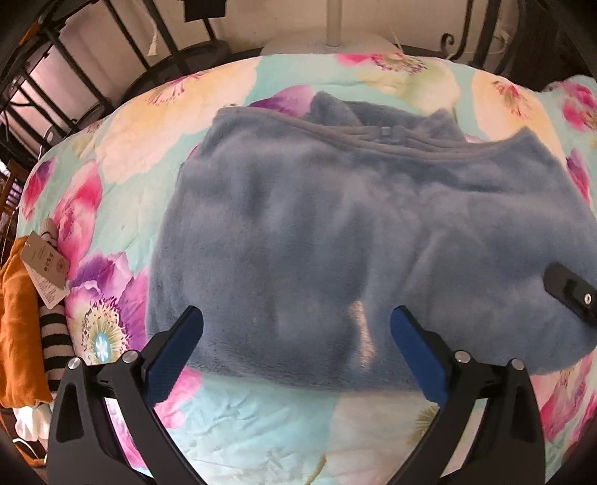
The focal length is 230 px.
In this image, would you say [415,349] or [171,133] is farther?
[171,133]

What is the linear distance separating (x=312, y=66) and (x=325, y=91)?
0.054m

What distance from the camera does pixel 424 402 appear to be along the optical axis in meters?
0.124

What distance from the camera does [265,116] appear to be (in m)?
0.151

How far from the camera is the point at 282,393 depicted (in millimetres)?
138

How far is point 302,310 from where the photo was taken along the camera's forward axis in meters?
0.131

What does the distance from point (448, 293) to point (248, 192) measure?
145 mm

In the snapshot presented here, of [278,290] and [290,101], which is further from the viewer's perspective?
[290,101]

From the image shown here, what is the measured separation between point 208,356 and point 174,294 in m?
0.047

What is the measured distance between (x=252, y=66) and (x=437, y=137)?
235 millimetres

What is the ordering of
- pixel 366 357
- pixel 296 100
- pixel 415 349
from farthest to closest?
pixel 296 100, pixel 366 357, pixel 415 349

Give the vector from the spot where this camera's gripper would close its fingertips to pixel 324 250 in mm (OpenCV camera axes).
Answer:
(17, -31, 8)

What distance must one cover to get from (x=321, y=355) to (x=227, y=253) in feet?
0.275

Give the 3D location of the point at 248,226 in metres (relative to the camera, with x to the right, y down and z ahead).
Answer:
(-0.030, -0.012, 0.143)

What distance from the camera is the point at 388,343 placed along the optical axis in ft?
0.386

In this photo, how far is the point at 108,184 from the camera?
0.214 meters

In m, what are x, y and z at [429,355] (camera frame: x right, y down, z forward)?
(0.051, 0.042, 0.069)

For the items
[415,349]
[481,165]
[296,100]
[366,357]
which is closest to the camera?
[415,349]

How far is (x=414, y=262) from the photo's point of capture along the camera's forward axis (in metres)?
0.127

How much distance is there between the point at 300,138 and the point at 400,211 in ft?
0.287

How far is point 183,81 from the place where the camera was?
23.4cm

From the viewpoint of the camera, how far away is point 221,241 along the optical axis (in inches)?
5.52

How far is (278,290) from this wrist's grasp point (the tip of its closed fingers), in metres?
0.015

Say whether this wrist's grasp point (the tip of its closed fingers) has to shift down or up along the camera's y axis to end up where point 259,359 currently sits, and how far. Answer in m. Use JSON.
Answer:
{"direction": "down", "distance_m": 0.034}

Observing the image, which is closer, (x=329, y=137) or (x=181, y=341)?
(x=181, y=341)

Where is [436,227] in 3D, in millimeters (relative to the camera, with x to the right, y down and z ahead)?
(96, -12, 136)

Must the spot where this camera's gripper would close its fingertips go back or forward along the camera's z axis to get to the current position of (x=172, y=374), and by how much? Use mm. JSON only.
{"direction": "back", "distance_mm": 54}
